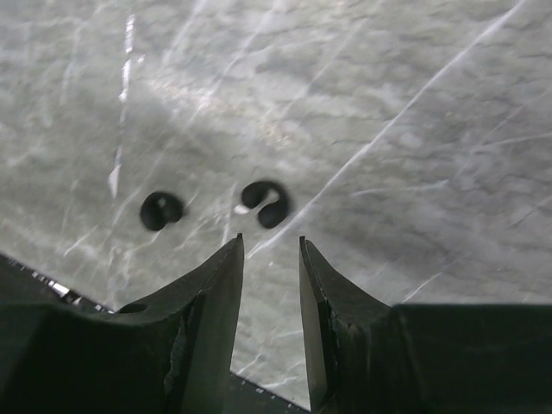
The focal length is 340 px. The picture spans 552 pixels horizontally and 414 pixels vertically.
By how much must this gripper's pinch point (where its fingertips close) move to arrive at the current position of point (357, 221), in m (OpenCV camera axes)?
(0.045, -0.010, 0.031)

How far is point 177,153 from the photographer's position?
19.5cm

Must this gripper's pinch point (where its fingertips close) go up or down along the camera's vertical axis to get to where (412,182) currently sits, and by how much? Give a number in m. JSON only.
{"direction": "up", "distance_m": 0.029}

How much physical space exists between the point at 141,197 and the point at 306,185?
108 millimetres

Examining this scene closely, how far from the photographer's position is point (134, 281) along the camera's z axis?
0.247 m

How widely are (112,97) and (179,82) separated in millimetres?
46

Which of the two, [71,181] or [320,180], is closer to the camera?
[320,180]

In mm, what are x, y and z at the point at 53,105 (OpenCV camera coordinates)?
(-141, -61, 207)

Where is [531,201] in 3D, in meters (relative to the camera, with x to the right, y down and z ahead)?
(0.114, -0.002, 0.153)

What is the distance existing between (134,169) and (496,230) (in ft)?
0.665

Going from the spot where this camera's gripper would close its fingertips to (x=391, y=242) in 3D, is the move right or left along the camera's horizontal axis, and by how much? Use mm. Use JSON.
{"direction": "right", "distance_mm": 63}

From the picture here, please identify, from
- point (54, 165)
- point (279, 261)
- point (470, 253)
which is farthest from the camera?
point (54, 165)

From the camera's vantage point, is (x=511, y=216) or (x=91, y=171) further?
(x=91, y=171)

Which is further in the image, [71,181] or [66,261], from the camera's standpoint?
[66,261]

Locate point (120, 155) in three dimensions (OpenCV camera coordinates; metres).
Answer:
(-0.100, -0.030, 0.207)

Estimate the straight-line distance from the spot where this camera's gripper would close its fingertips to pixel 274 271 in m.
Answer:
0.063

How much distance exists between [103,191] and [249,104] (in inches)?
4.72

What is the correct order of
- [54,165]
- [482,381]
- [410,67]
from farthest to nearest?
[54,165] > [410,67] > [482,381]

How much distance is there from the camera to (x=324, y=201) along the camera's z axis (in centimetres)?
18.1

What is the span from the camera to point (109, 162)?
0.212 meters

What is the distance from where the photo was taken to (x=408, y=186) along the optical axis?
16.6 cm

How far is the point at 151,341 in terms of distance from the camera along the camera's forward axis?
0.051 m

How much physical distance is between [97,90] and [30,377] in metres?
0.200

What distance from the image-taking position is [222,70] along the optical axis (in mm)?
169

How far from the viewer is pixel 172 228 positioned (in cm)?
21.8

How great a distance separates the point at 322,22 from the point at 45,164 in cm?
20.2

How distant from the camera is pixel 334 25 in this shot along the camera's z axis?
14.8 cm
